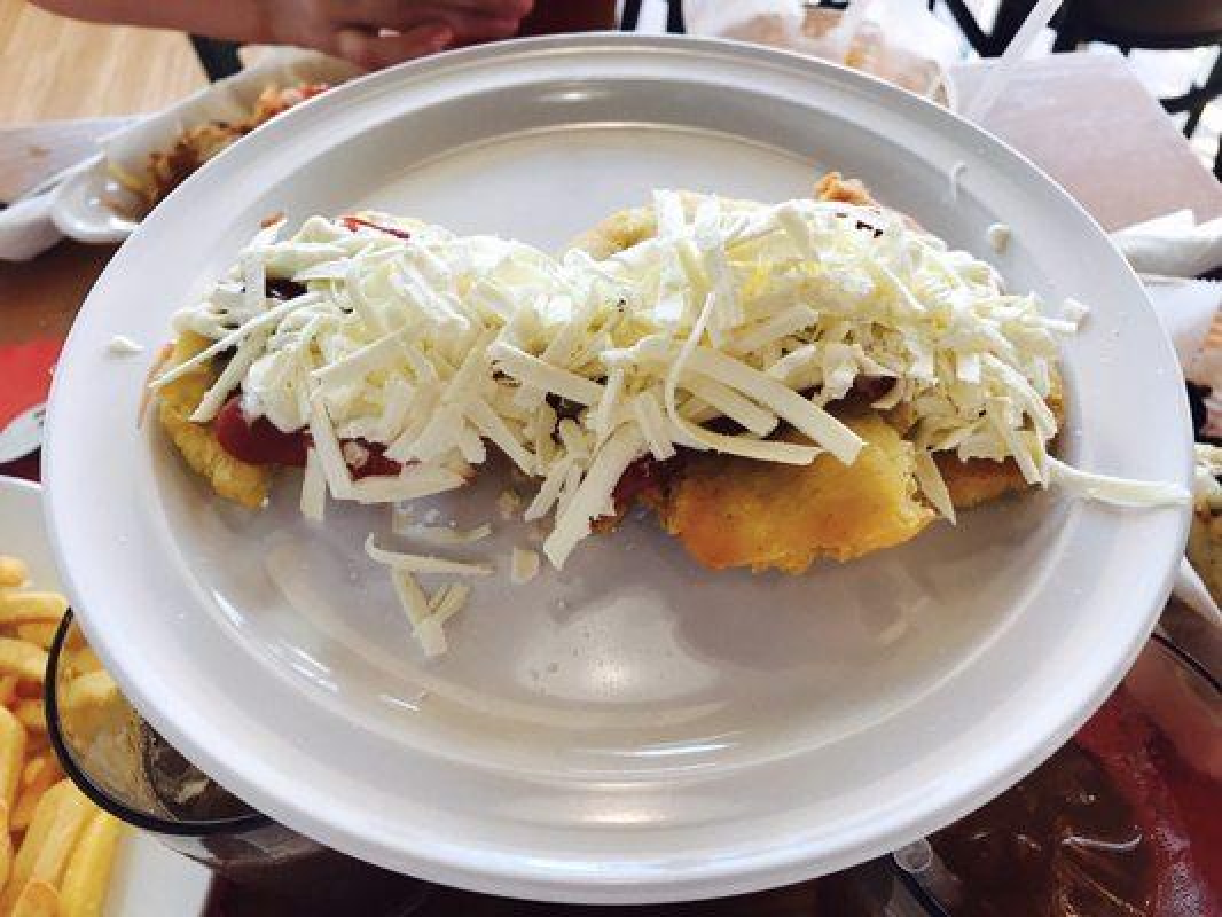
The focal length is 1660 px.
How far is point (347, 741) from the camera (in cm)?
39.0
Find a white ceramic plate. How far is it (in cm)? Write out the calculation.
Position in the image: (627, 633)
Edges: (49, 514), (1186, 523)
Span in the image = sqrt((1186 - 49)**2 + (523 - 514)**2) = 1137 px
Physical span ~ 28.7 cm
Distance = focal length * physical span / span in the image = 1660 * 28.7 / 1137 = 41.9 cm
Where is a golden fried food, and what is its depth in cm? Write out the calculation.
Position in the image: (817, 489)
Edges: (574, 246), (895, 544)
Span in the image = sqrt((895 - 574)**2 + (544 - 246)**2) = 438 px
Physical span ~ 10.8 cm
Distance = focal length * physical span / span in the image = 1660 * 10.8 / 438 = 40.9 cm
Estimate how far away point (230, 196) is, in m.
0.52
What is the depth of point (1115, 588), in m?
0.40
